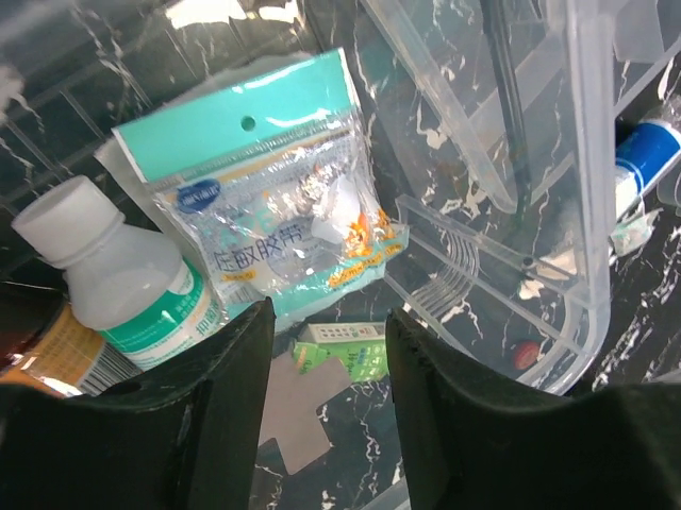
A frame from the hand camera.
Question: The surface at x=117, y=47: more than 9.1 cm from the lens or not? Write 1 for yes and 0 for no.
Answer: 1

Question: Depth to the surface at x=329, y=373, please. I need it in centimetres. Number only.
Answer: 23.7

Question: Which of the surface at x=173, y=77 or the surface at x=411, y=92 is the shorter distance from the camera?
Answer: surface at x=173, y=77

